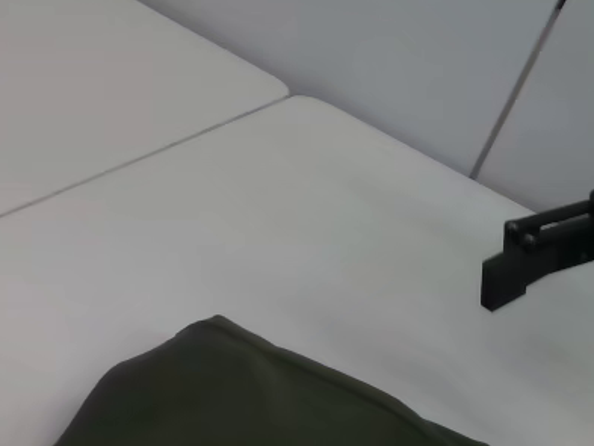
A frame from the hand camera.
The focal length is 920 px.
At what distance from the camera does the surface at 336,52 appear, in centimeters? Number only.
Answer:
83.8
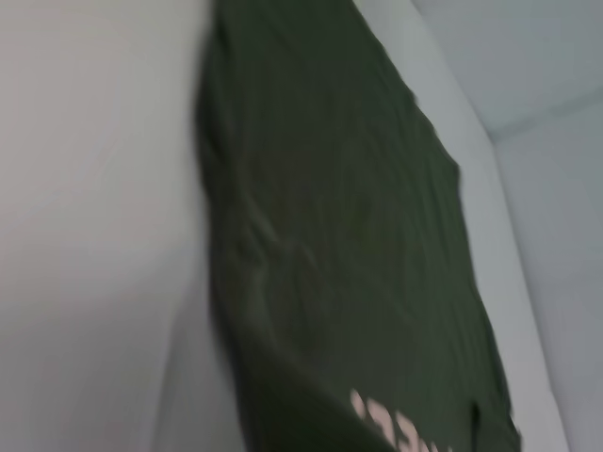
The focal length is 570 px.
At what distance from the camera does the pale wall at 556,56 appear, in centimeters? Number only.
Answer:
106.0
